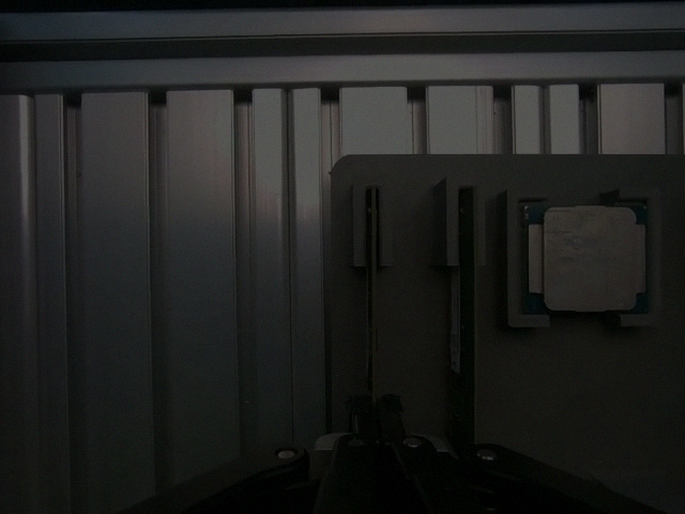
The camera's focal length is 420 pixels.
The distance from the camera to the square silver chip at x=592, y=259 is 6.8 inches.
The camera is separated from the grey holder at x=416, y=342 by 7.3 inches.
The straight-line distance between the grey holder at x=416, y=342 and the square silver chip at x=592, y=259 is 3.1 inches.
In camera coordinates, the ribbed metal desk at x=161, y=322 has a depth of 7.6 inches.
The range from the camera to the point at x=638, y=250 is 6.8 inches.
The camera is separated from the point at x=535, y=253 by 6.8 inches.
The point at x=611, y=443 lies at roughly 7.3 inches from the camera.
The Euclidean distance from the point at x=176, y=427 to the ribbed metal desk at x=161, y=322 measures 1.9 inches.
